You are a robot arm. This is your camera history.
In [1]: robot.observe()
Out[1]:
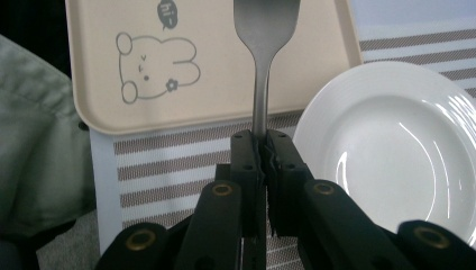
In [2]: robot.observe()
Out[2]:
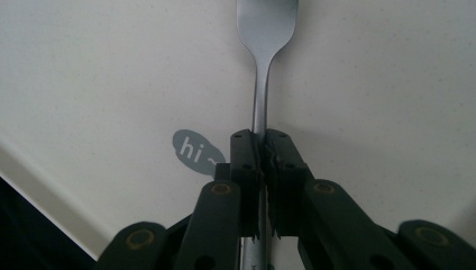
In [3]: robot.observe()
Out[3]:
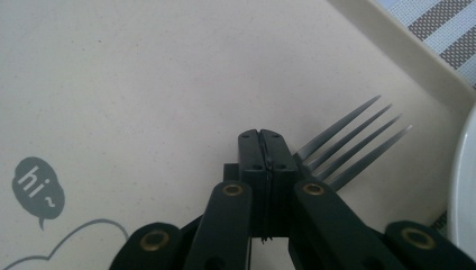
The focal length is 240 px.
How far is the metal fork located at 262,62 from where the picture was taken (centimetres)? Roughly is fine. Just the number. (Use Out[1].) 10
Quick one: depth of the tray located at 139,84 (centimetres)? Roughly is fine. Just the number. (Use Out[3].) 13
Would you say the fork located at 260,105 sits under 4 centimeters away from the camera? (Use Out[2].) No.
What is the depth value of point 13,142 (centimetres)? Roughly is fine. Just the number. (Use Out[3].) 12
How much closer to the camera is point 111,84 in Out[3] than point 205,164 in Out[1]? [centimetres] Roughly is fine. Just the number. 9
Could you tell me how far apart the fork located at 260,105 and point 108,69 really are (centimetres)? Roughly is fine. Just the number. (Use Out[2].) 9
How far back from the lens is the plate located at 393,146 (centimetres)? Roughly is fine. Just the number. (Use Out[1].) 24
